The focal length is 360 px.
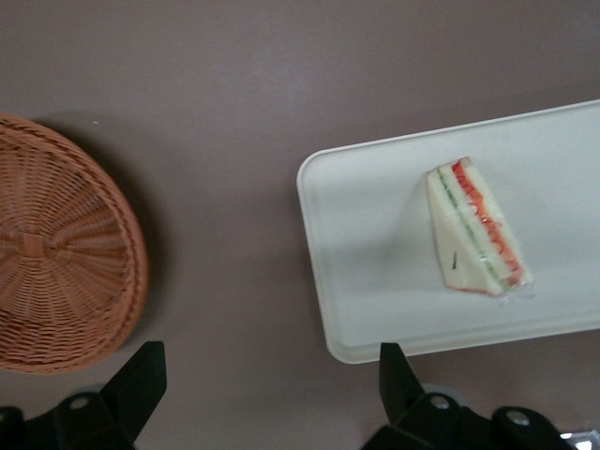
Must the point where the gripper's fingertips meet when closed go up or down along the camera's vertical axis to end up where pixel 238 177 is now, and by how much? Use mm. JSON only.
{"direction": "up", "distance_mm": 111}

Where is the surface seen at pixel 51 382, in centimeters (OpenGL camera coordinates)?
(-34.0, -20.6, -48.9)

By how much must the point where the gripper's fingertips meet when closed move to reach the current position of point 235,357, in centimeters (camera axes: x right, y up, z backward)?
(-7.4, -11.3, -30.7)

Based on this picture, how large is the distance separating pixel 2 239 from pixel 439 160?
50.6cm

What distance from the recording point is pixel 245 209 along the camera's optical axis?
416mm

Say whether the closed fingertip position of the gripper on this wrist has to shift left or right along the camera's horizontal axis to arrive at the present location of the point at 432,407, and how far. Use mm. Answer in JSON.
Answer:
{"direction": "right", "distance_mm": 48}

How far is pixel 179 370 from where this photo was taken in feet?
1.567

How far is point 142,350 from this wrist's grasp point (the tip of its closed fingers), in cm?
5.6

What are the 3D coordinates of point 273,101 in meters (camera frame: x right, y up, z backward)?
(-0.031, 0.135, -0.384)

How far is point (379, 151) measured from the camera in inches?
15.50

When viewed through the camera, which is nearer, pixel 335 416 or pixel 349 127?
pixel 349 127

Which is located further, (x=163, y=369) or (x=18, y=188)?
(x=18, y=188)

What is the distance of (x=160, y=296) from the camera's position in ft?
1.469

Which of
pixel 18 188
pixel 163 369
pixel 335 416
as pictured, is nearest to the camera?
pixel 163 369

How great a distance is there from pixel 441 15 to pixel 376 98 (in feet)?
0.322

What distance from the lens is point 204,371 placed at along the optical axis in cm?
47.7

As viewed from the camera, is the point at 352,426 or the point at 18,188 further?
the point at 352,426

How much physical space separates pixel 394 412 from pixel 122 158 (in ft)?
1.278

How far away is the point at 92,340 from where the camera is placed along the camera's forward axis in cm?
42.6

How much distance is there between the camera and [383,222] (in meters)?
0.415

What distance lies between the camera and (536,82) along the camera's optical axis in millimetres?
370

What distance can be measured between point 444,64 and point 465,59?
0.82 inches

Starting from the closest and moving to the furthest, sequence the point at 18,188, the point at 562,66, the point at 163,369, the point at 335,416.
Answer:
1. the point at 163,369
2. the point at 562,66
3. the point at 18,188
4. the point at 335,416

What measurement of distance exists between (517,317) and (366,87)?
1.076ft

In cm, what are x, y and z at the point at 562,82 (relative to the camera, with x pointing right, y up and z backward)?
(26.6, 15.1, -36.9)

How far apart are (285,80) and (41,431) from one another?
0.354 meters

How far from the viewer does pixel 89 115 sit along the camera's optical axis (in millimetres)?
392
